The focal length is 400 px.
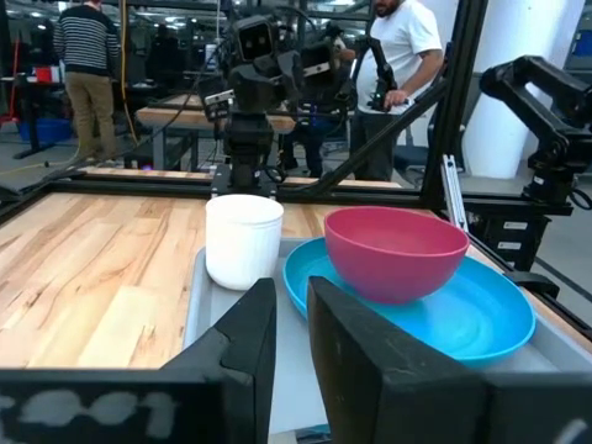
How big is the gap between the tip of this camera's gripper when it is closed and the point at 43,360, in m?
0.318

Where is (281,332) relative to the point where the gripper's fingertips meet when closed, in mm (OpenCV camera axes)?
(-15, 88, 281)

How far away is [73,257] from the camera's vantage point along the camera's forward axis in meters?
0.492

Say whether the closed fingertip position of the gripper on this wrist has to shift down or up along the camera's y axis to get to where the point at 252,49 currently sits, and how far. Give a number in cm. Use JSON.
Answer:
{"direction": "up", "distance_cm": 24.9}

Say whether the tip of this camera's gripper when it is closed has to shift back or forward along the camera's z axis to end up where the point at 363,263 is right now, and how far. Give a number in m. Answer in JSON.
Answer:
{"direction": "forward", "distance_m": 0.294}

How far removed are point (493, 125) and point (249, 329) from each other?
4.446 m

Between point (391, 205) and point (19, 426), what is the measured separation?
2.674ft

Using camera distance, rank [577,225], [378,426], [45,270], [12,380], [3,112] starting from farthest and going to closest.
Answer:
[3,112]
[577,225]
[45,270]
[378,426]
[12,380]

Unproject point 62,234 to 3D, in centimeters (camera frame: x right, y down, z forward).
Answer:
(-34.1, 1.9, 55.0)

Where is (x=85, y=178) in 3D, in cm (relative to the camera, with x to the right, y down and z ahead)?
(-42.6, -8.9, 77.1)

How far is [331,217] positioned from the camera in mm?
473

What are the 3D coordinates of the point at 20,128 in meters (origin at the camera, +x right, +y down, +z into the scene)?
(-3.045, -1.032, 4.127)

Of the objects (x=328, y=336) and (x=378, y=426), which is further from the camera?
(x=328, y=336)

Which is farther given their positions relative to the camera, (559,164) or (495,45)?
(495,45)

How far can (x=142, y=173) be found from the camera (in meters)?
0.838

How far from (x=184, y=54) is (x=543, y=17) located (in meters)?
3.201

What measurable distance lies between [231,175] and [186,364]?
0.692m

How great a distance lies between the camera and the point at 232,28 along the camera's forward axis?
51.9cm

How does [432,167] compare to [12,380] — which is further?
[432,167]

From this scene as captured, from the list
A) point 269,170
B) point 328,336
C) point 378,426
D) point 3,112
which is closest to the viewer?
point 378,426

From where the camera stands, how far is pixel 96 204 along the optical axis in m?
0.672

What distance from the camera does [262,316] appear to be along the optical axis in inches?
3.10

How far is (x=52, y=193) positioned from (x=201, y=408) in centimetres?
80.8

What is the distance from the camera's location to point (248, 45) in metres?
0.524

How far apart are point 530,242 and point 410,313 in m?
0.592

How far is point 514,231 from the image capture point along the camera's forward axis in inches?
34.28

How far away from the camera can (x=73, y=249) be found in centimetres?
51.4
